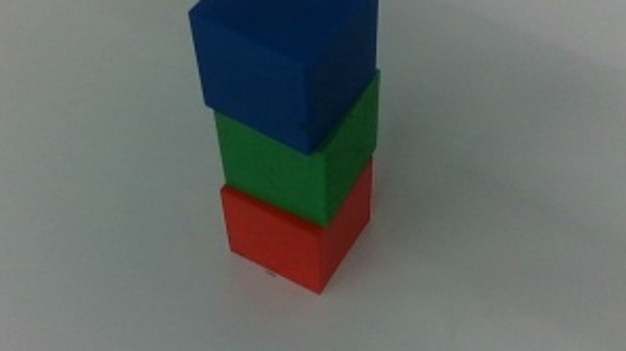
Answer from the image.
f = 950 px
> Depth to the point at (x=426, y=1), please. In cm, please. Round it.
around 56 cm
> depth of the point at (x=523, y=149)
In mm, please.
around 493 mm
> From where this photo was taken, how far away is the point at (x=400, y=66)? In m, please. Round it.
around 0.53 m
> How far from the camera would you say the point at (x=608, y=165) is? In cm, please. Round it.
around 49 cm
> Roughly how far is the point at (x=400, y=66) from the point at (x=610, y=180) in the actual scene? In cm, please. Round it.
around 12 cm
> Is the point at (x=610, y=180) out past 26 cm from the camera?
yes
